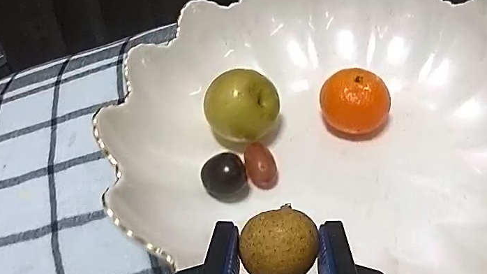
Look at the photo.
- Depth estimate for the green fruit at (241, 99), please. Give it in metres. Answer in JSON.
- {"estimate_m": 0.260}
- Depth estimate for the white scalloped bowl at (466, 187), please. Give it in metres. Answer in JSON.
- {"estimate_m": 0.247}
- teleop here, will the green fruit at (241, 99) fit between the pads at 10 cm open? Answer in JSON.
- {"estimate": true}
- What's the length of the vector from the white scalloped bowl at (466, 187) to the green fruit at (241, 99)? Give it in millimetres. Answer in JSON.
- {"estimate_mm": 150}
